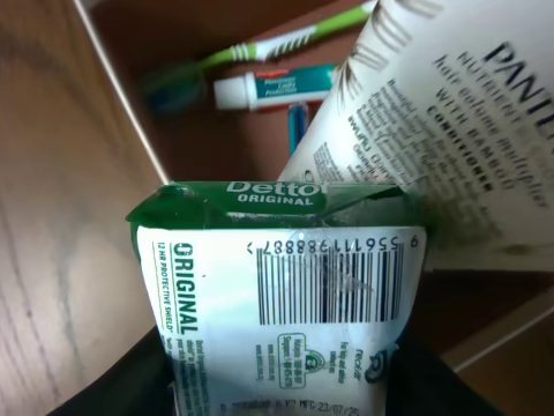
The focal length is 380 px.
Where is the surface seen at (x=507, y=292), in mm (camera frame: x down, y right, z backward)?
(37, 100, -161)

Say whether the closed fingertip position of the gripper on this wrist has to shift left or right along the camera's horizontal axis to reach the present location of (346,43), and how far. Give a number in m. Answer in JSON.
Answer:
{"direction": "right", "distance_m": 0.043}

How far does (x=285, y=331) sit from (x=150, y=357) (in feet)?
0.086

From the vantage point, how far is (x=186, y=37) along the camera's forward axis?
19.5 cm

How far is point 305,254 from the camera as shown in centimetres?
6.2

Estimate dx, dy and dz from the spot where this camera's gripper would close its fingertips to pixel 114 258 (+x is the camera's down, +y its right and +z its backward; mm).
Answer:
(-6, -94, -120)

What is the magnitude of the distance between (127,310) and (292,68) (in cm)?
16.6

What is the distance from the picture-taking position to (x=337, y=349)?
0.067 meters

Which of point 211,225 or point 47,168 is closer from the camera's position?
point 211,225

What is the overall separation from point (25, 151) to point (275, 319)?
0.708 feet

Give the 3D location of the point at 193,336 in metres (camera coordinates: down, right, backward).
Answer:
(0.023, -0.015, -0.067)

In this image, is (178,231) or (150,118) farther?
(150,118)

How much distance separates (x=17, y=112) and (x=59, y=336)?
0.431 ft

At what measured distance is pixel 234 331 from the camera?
0.067 meters

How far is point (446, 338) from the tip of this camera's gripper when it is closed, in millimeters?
89

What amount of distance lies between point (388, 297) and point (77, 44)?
0.794 feet

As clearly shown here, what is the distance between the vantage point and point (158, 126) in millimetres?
219

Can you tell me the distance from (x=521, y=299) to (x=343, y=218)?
12.8 cm

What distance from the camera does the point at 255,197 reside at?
0.068 m

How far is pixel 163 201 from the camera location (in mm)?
67

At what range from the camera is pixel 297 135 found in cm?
21.3

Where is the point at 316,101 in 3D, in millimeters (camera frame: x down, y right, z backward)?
(-62, 23, -215)

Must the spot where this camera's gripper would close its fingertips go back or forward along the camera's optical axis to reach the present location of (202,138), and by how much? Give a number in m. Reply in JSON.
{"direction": "forward", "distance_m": 0.126}

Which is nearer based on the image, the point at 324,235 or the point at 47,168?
the point at 324,235

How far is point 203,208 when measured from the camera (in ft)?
0.215
